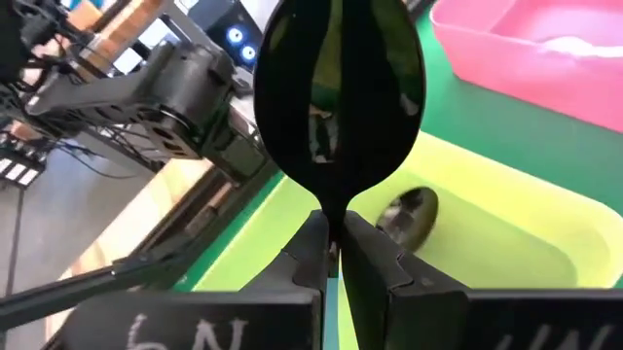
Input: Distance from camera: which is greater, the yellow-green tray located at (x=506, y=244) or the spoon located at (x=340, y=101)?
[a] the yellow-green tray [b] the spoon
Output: a
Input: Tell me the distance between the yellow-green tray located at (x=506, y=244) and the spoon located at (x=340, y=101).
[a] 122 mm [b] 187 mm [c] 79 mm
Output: b
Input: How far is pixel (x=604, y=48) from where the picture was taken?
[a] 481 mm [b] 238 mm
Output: b
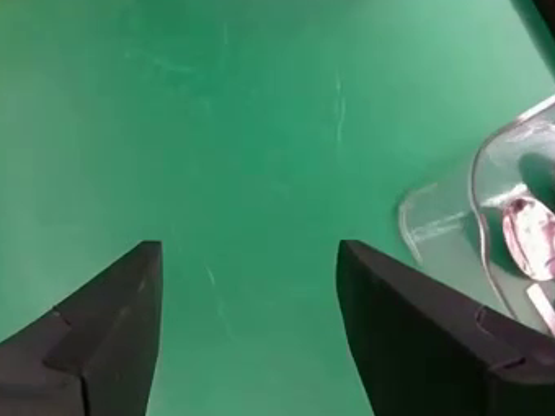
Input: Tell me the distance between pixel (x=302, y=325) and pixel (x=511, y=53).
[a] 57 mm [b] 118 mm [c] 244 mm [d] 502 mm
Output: c
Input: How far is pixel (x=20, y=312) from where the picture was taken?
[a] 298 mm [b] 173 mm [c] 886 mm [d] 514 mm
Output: a
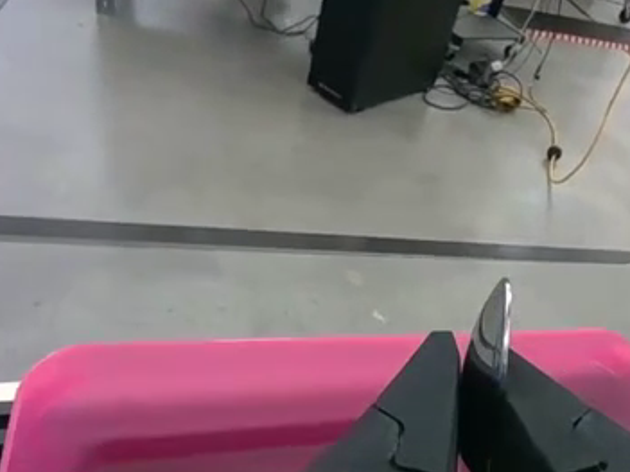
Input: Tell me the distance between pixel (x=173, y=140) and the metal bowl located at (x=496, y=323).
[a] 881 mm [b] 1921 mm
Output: b
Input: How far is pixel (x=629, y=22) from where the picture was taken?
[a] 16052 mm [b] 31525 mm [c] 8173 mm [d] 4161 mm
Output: d
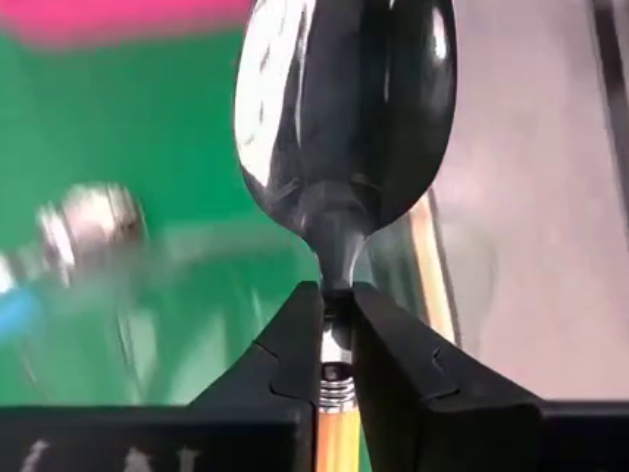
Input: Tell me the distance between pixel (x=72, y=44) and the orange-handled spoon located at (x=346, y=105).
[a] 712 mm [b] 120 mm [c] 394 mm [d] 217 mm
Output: d
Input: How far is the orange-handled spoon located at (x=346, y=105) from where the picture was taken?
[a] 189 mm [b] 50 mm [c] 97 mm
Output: c
